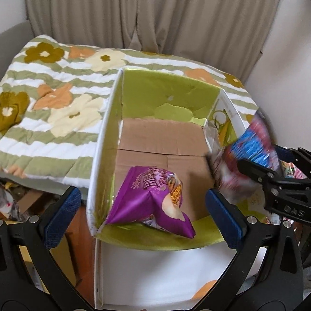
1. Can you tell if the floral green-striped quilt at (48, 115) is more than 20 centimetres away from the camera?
yes
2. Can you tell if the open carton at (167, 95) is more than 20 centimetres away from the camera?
yes
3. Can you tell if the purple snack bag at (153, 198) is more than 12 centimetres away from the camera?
yes
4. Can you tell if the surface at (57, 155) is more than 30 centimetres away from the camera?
yes
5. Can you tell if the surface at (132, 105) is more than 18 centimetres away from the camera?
yes
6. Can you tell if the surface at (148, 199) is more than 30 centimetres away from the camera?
no
